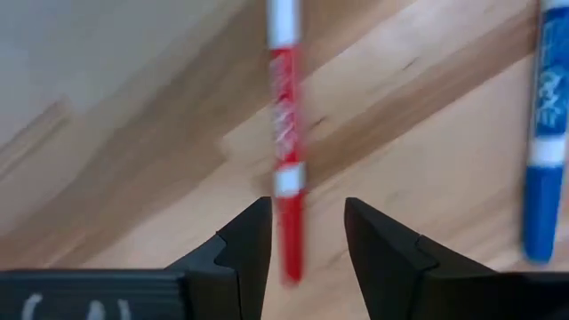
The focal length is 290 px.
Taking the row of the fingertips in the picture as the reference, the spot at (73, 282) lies below it.
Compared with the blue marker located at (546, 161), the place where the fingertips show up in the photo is lower.
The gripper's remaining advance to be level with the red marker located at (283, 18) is 31 mm.
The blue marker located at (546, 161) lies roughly 103 mm from the fingertips.
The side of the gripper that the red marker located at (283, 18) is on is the left.
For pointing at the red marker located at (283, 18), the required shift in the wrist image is up.
